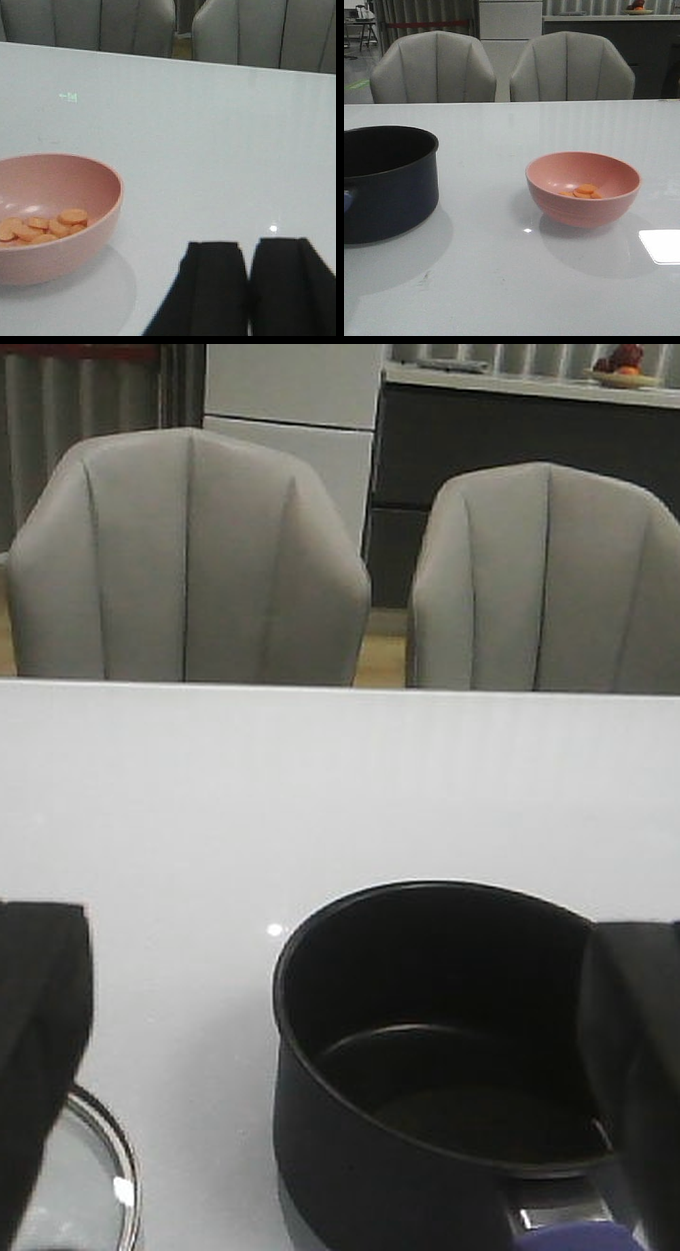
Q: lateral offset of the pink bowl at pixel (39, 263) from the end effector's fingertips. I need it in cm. left 13.4
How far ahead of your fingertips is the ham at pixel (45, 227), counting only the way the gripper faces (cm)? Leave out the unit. 24.5
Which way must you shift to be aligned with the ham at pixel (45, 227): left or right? left
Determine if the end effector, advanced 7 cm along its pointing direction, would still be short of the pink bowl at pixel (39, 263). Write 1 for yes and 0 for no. 1
